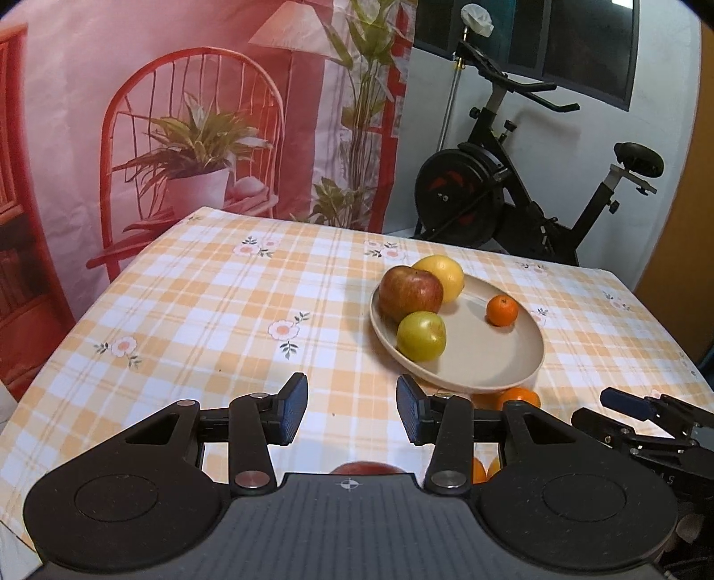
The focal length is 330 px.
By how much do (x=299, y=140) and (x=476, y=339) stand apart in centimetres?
63.2

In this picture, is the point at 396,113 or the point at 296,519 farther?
the point at 396,113

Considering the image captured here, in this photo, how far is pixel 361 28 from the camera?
66.1 cm

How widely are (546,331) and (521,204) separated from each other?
1022 millimetres

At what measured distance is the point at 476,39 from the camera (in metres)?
1.292

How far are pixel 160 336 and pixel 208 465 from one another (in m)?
0.154

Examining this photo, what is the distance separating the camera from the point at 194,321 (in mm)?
325

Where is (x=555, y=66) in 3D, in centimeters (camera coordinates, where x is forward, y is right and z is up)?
(110.1, 101.9, 116.8)

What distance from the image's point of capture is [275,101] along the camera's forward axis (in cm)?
61.3

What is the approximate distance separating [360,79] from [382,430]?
34.50 inches

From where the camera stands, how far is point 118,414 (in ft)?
0.717

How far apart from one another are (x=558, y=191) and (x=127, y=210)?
1.594 meters

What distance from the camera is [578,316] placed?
0.415m

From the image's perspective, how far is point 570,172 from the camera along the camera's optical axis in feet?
3.870

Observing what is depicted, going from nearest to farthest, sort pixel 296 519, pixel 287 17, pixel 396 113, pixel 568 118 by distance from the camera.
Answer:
1. pixel 296 519
2. pixel 287 17
3. pixel 396 113
4. pixel 568 118

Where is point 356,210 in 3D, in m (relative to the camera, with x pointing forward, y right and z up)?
(1.028, 0.023, 0.288)

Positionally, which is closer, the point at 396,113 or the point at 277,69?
the point at 277,69

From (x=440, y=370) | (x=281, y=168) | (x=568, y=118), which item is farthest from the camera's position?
(x=568, y=118)

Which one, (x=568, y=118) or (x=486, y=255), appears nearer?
(x=486, y=255)

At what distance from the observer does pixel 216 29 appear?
1.361ft

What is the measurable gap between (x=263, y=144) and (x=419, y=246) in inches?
16.14

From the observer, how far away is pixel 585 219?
0.990m

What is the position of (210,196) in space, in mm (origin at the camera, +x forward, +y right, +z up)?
(607, -279, 213)
